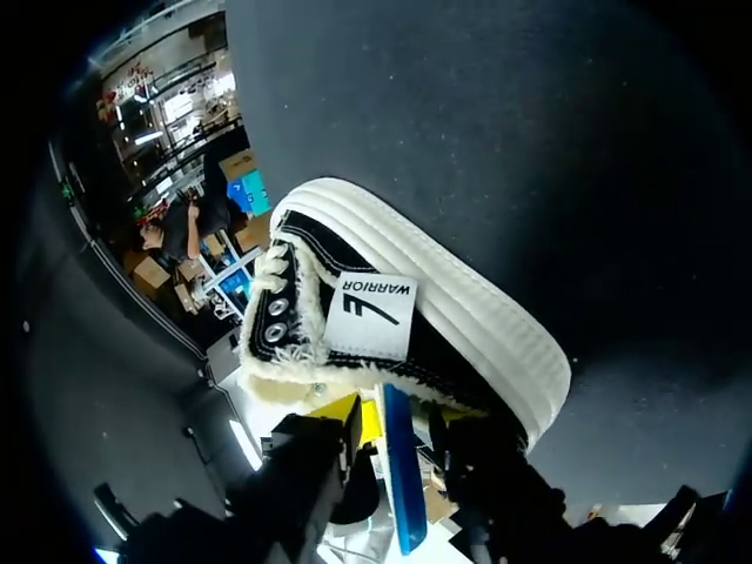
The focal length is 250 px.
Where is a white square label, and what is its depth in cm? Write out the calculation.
Location: (369, 322)
Endpoints: (330, 308), (412, 320)
Size in pixels = sqrt((412 - 330)^2 + (320 - 308)^2) = 83 px
True size: about 3.6 cm
Depth = focal length * true size / size in pixels = 250 * 3.6 / 83 = 10.8 cm
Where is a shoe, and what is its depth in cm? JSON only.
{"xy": [482, 355], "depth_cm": 9.0}
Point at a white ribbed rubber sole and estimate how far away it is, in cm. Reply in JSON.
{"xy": [510, 349], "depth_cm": 8.8}
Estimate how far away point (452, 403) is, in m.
0.084
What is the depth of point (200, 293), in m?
2.233
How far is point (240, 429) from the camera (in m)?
2.448
